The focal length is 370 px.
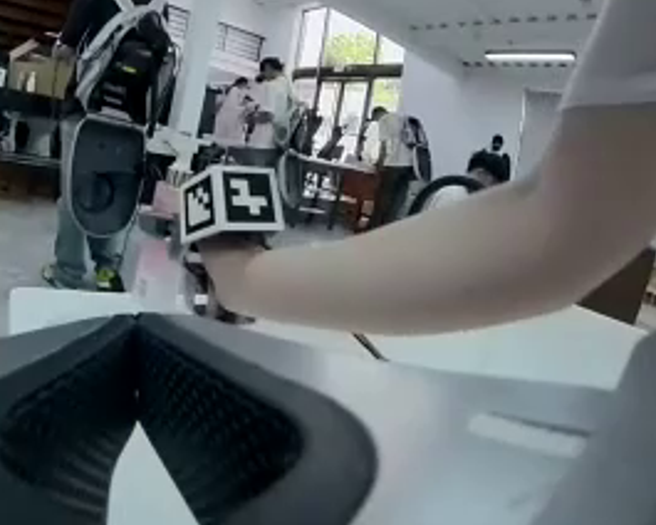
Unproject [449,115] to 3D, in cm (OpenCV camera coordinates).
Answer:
(192.1, -204.3, 572.0)

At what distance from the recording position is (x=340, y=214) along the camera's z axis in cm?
505.6

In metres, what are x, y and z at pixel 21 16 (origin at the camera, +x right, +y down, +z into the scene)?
(-3.003, -2.479, 2.357)

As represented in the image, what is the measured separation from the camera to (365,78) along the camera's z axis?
4.92 metres

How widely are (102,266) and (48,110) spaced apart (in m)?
1.27

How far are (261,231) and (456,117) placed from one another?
6075mm

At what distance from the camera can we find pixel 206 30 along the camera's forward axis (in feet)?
9.12

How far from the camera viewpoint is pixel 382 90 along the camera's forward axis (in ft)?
16.74

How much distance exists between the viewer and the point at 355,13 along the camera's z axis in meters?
3.96

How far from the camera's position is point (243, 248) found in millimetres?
390

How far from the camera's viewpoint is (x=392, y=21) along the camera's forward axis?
4.37m

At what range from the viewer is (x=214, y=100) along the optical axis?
3479mm

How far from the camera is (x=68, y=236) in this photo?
1359 millimetres

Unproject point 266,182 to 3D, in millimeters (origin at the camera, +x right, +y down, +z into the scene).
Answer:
(-61, -82, 390)
